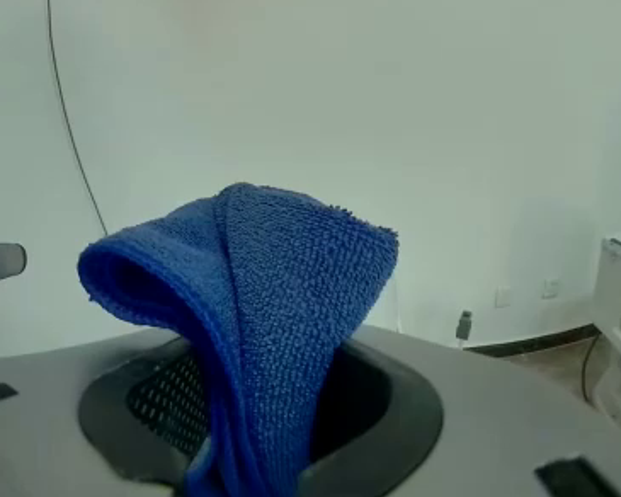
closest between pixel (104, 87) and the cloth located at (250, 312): the cloth located at (250, 312)
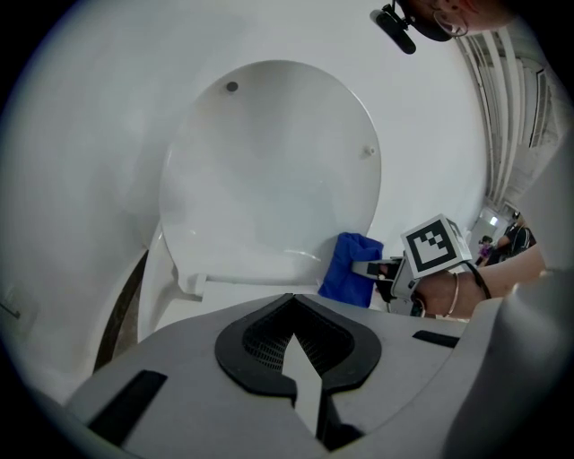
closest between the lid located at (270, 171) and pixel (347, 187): the lid located at (270, 171)
